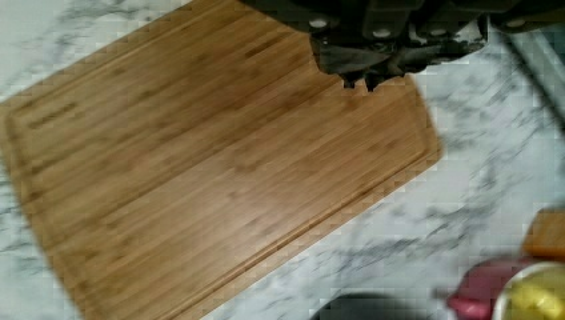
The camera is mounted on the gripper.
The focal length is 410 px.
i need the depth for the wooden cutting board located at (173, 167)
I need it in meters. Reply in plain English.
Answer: 0.427m.
